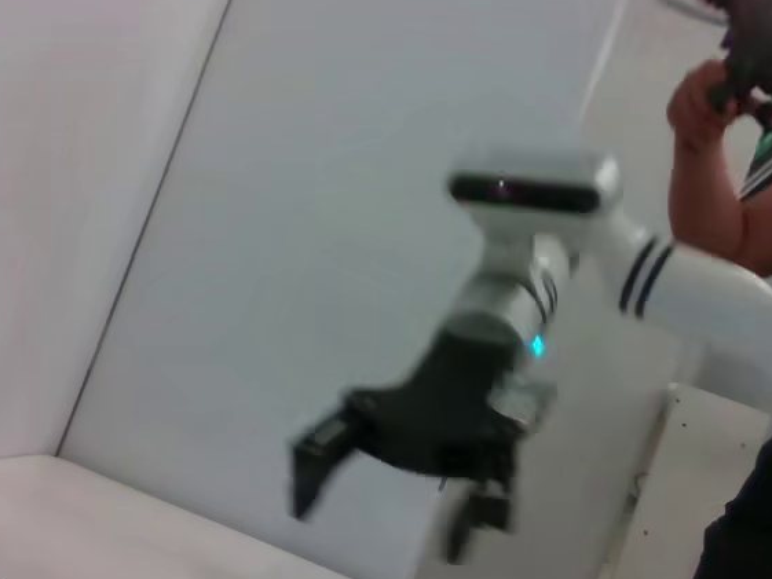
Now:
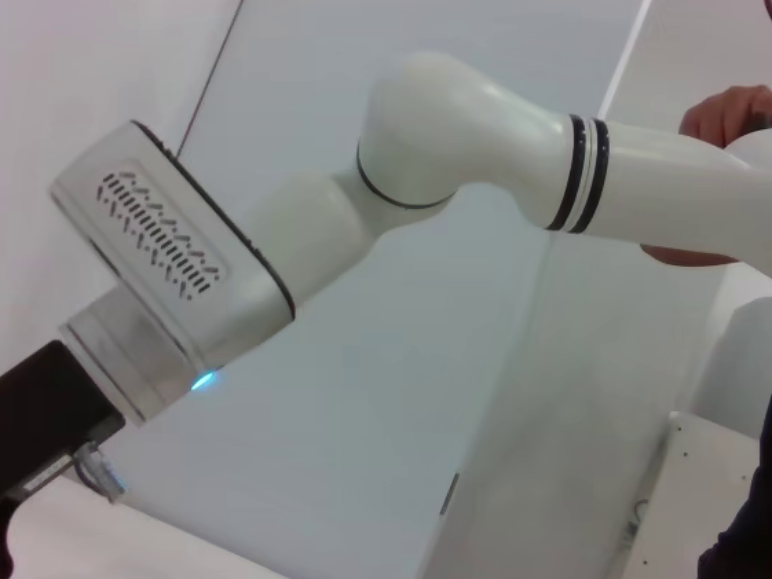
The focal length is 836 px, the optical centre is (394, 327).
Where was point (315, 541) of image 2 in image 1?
[319, 519]
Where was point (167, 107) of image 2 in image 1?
[164, 104]
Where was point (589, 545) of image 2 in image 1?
[591, 518]
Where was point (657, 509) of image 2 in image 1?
[656, 481]
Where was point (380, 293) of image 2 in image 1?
[376, 279]
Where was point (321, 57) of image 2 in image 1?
[312, 49]
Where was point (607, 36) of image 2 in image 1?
[591, 22]
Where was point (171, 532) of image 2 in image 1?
[181, 514]
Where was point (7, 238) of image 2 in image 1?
[15, 236]
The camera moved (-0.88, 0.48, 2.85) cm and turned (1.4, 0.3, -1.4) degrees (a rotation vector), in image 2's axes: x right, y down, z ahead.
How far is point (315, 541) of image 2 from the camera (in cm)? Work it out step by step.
Match in image 1: (319, 519)
Lens distortion: small
With the camera's turn undone = (319, 519) rotated by (-1.4, -0.3, 1.4) degrees = (309, 539)
Disparity in x = 309 - 315 = -6 px, too small to triangulate
Depth: about 83.7 cm
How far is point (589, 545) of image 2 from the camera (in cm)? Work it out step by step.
Match in image 1: (591, 518)
Lens distortion: small
With the camera's turn undone = (591, 518) rotated by (-1.4, -0.3, 1.4) degrees = (583, 544)
Disparity in x = 583 - 589 = -6 px, too small to triangulate
Depth: about 186.6 cm
